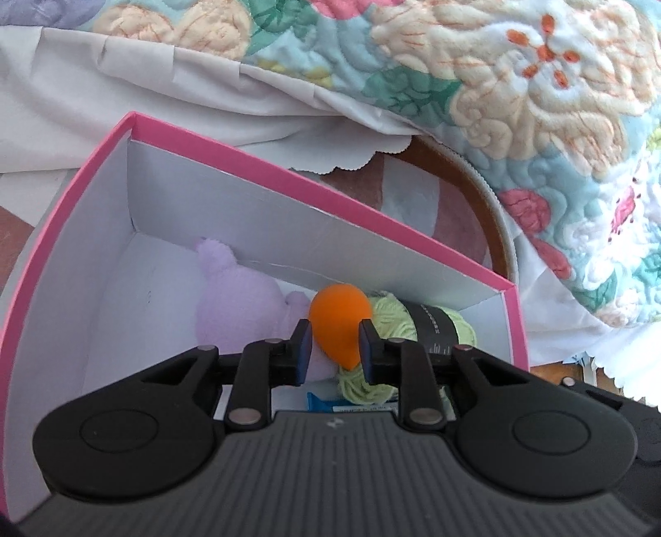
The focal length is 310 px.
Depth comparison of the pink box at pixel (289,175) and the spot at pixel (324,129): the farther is the spot at pixel (324,129).
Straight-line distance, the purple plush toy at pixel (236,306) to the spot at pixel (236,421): 11.9 centimeters.
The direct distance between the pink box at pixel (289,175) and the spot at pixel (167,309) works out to 12.1 centimeters.
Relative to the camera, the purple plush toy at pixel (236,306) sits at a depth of 17.1 centimeters.
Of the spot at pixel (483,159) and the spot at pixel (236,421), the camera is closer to the spot at pixel (236,421).
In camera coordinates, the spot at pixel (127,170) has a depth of 13.6 centimeters.
